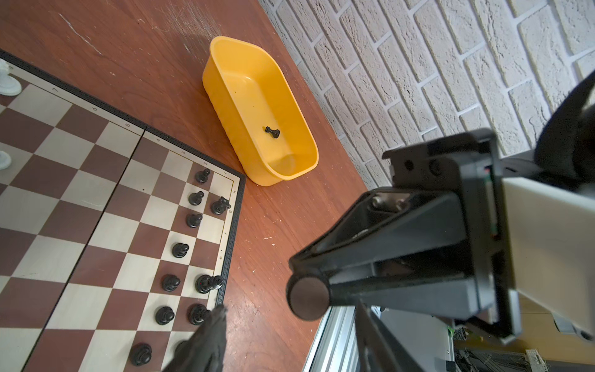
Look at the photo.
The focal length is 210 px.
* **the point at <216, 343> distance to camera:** 7.7 cm.
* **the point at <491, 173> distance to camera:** 9.3 cm.
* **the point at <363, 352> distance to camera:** 8.3 cm.
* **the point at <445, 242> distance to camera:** 9.3 cm.
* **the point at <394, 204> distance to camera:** 12.0 cm.
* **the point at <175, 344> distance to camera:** 21.7 cm.
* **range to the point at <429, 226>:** 9.3 cm.
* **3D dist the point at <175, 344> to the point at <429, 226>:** 25.8 cm.
